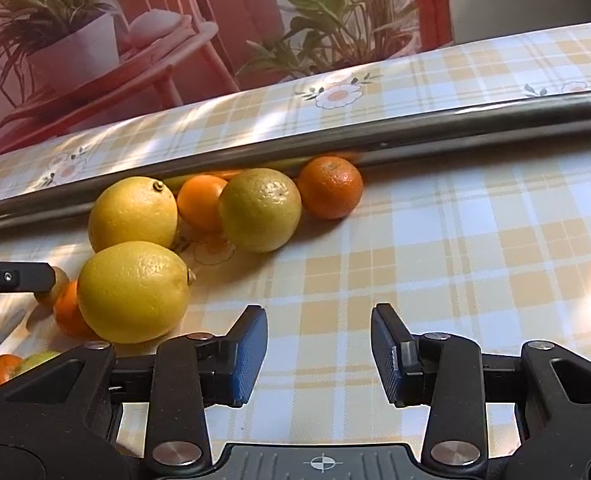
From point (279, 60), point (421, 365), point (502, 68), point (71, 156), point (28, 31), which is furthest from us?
point (279, 60)

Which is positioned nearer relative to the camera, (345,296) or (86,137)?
(345,296)

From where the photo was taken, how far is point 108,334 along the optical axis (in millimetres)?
233

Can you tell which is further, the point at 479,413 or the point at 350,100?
the point at 350,100

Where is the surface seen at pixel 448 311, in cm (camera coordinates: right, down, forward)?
(7.1, 3.4, 21.3)

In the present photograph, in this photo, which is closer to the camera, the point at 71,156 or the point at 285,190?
the point at 285,190

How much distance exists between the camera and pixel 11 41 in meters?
0.544

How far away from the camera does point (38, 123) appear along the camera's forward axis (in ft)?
2.093

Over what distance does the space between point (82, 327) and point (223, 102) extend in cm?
25.3

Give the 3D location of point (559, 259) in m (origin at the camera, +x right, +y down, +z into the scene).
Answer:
(0.130, 0.012, 0.209)

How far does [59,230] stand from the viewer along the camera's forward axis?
1.166 ft

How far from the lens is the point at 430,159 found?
11.12 inches

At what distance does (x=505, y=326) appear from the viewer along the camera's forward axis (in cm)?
19.8

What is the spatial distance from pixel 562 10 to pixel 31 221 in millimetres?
1384

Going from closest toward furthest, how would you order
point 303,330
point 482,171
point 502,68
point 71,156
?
1. point 303,330
2. point 482,171
3. point 502,68
4. point 71,156

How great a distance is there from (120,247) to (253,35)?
610 millimetres

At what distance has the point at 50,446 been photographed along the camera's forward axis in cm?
5.4

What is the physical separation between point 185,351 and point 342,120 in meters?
0.276

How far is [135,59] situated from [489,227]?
23.64 inches

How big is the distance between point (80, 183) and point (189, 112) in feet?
0.459

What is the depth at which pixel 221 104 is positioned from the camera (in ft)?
1.382

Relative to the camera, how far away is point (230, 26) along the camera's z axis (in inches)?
27.90

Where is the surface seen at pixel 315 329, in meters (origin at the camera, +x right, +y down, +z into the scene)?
(0.010, 0.044, 0.230)
